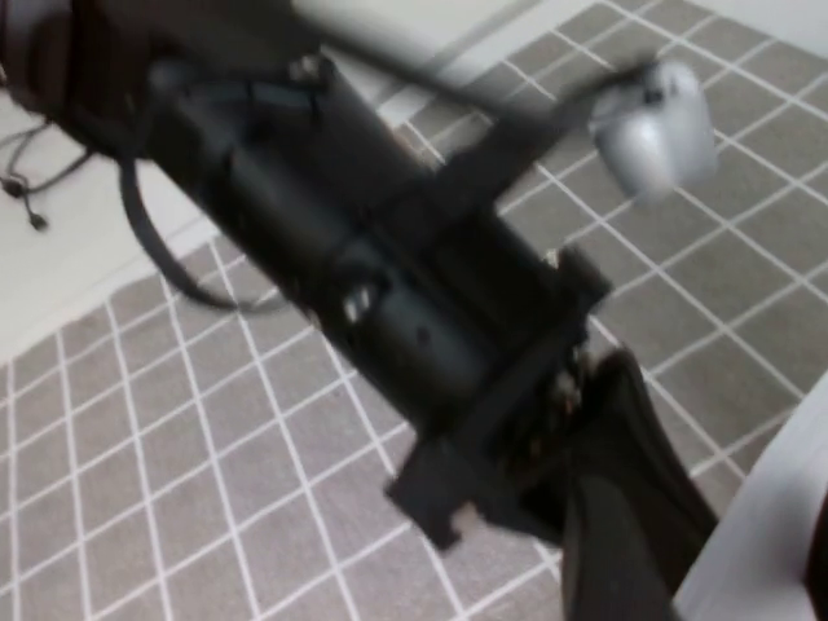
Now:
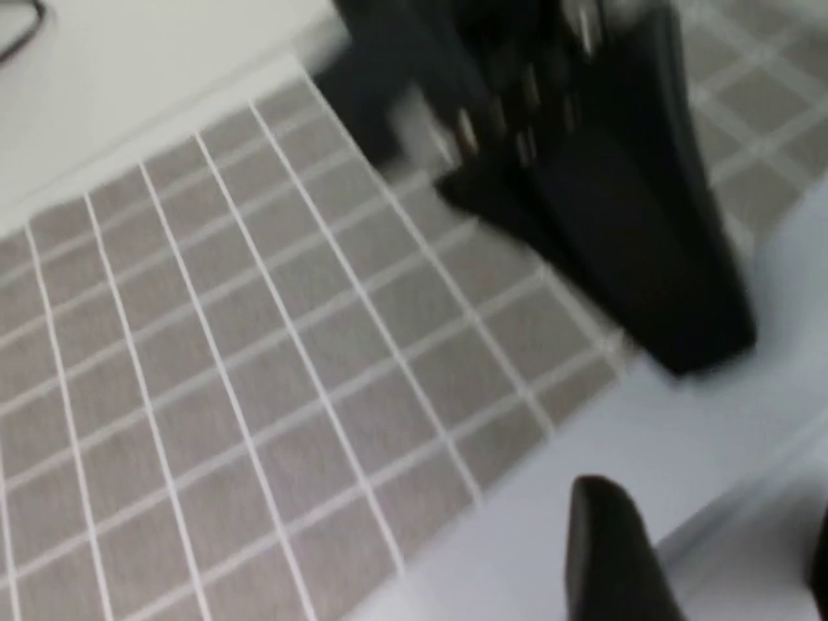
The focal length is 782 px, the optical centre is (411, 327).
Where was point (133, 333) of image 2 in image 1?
[201, 392]
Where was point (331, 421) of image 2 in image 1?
[384, 464]
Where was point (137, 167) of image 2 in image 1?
[206, 243]
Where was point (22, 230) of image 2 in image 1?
[102, 304]
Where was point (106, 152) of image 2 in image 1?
[175, 227]
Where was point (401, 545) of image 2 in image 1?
[455, 583]
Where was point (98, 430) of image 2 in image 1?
[171, 484]
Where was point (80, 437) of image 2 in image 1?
[155, 492]
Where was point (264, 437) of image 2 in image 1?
[322, 484]
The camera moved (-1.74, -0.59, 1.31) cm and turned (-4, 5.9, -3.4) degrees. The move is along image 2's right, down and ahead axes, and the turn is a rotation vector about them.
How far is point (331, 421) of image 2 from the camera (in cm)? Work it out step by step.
In image 1: (384, 464)
Lens distortion: small
Corrected for the turn = (384, 464) rotated by (4, -5.9, 3.4) degrees = (297, 405)
Shift in x = 297 − 331 = -34 px
Pixels from centre = 297 − 411 = -114 px
Depth = (focal length × move right − pixels from centre × move ahead) / shift = (782 × (-1.74) − (-114) × 1.31) / (-34) = (-1360.68 − (-149.34)) / (-34) = -1211.34 / (-34) = 35.6 cm
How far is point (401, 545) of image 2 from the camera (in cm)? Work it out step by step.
In image 1: (455, 583)
Lens distortion: small
Corrected for the turn = (455, 583) rotated by (4, -5.9, 3.4) degrees = (361, 524)
Shift in x = 361 − 401 = -40 px
Pixels from centre = 361 − 411 = -50 px
Depth = (focal length × move right − pixels from centre × move ahead) / shift = (782 × (-1.74) − (-50) × 1.31) / (-40) = (-1360.68 − (-65.5)) / (-40) = -1295.18 / (-40) = 32.4 cm
